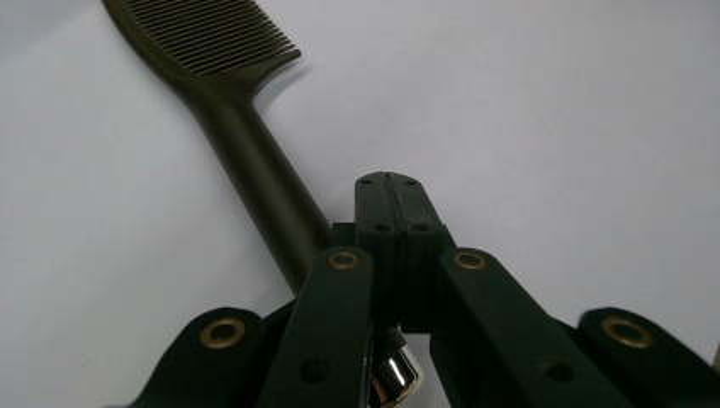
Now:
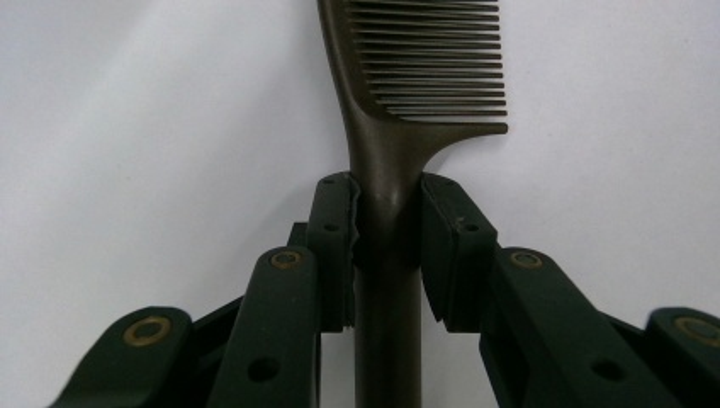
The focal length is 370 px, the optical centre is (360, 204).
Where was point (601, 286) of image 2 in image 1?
hidden
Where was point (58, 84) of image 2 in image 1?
out of view
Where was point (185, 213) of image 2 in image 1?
[59, 150]
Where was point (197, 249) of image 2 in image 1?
[60, 180]
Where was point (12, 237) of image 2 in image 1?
out of view
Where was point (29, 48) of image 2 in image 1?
out of view
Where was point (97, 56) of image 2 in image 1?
[22, 37]
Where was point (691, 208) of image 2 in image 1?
[501, 160]
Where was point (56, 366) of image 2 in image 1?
out of view
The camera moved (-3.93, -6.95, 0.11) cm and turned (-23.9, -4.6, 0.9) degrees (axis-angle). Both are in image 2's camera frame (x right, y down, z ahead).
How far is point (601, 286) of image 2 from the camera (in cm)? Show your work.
In image 1: hidden, so can't triangulate
Depth by eye ≈ 11.2 cm
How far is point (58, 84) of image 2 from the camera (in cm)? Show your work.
In image 1: out of view, so can't triangulate
Depth by eye ≈ 11.1 cm
